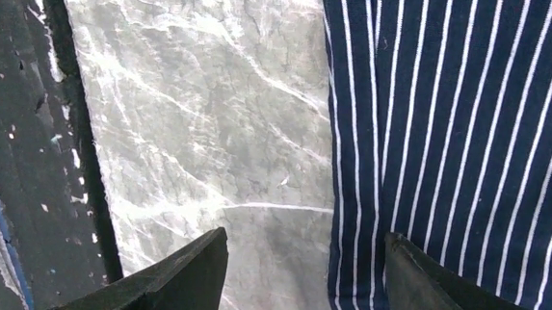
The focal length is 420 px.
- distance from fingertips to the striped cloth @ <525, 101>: 8.4 centimetres
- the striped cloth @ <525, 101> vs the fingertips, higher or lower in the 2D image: higher
